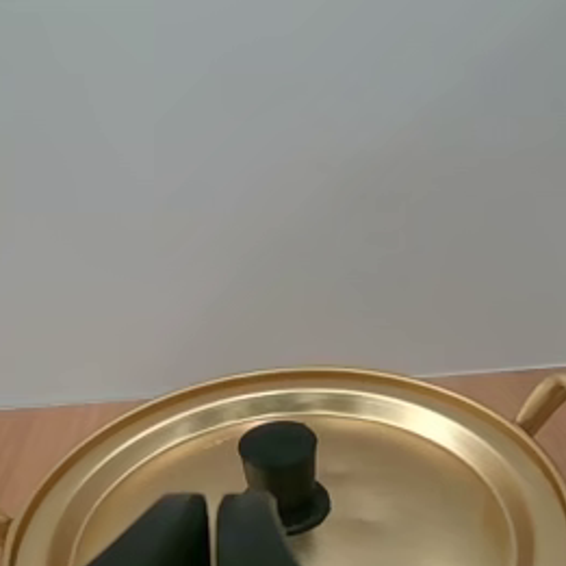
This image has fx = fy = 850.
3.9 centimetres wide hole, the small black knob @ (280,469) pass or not yes
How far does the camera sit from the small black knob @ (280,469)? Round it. Depth: 24 centimetres.
